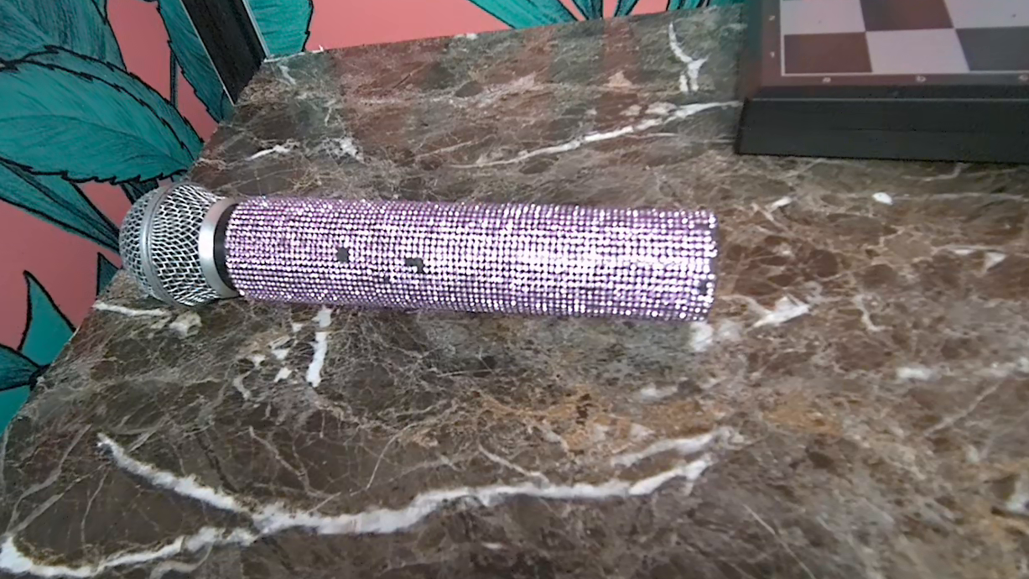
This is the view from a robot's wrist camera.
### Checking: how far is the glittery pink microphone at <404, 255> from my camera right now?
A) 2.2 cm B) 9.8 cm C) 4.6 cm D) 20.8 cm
D)

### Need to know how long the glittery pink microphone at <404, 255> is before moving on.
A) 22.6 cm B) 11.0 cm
A)

